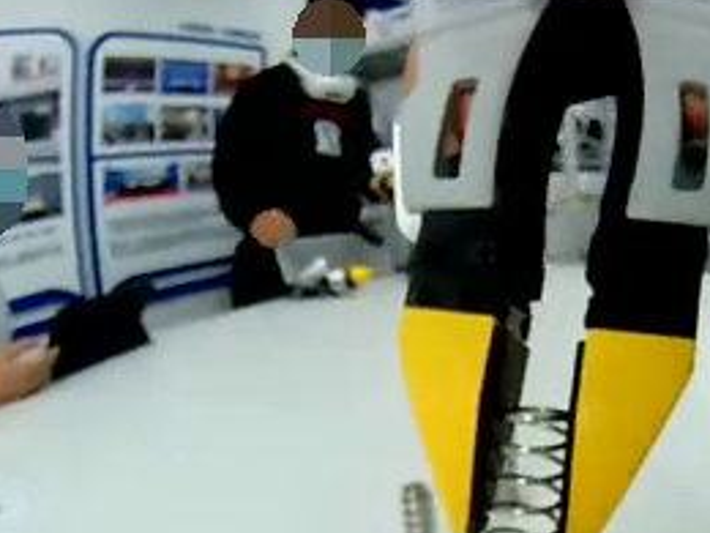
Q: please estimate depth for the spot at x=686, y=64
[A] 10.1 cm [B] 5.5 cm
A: [A] 10.1 cm
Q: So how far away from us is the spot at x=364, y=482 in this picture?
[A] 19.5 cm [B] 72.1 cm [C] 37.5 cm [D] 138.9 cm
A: [C] 37.5 cm
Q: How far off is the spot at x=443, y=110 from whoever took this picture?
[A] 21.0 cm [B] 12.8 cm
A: [B] 12.8 cm
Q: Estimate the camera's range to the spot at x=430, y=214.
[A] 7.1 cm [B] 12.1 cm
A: [B] 12.1 cm
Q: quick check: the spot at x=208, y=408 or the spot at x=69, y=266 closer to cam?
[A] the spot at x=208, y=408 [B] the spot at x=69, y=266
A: [A] the spot at x=208, y=408
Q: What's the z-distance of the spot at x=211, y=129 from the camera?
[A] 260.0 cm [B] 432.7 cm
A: [A] 260.0 cm
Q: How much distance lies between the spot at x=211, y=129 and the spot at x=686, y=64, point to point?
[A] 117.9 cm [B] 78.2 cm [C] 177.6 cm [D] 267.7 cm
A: [D] 267.7 cm
